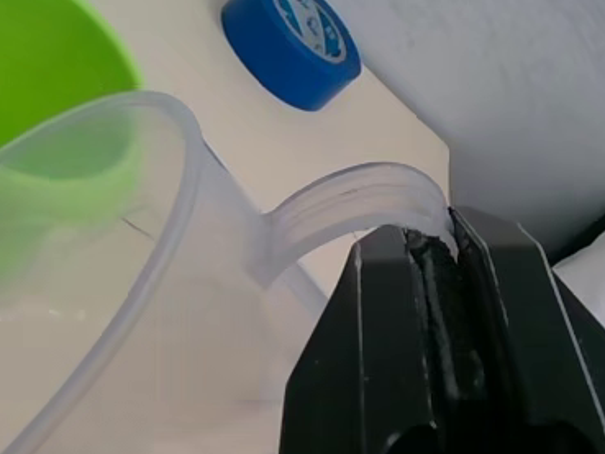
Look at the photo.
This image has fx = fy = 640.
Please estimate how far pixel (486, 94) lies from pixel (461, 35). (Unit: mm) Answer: 74 millimeters
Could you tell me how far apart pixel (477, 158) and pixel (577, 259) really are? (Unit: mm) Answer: 185 millimeters
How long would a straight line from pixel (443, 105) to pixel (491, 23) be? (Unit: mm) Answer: 100 millimeters
